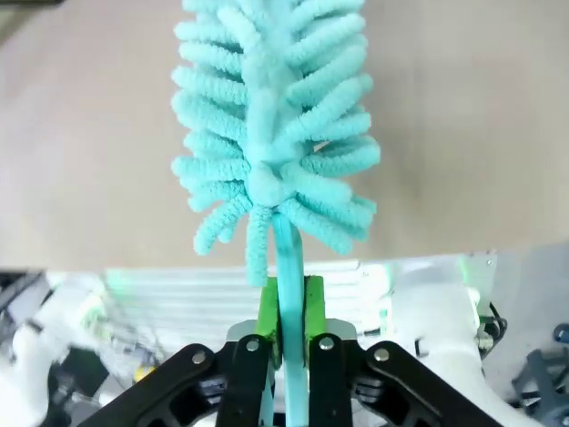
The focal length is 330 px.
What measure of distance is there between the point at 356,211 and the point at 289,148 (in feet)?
0.10

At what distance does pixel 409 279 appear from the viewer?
0.49 metres

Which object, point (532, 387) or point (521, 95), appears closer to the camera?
point (521, 95)

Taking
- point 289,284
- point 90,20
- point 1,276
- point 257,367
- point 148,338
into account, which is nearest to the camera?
point 257,367

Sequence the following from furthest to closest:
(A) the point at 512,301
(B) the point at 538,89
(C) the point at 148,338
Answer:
1. (A) the point at 512,301
2. (C) the point at 148,338
3. (B) the point at 538,89

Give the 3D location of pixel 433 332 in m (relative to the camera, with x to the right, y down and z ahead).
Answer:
(0.196, 0.156, 0.382)

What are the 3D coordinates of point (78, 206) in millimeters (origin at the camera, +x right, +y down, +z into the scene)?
(-305, -12, 423)

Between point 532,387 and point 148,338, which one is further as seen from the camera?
point 532,387

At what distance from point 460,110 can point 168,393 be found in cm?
31.5

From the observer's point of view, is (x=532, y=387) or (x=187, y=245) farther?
(x=532, y=387)

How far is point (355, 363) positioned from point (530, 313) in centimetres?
172.9

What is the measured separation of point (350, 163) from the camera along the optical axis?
109 mm

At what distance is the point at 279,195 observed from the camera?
10.3 cm

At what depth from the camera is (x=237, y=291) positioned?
0.61m

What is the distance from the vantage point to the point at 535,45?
222mm

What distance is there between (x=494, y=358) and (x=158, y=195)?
6.077ft

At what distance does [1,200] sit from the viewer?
470 millimetres

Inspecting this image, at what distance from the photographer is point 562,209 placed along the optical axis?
0.928ft

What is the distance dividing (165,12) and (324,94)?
0.935ft

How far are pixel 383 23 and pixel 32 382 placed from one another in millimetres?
821

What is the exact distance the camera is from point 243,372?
3.44 inches

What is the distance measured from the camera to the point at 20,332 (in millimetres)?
532

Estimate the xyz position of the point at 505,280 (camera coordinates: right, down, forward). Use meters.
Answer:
(0.992, 0.297, 1.221)
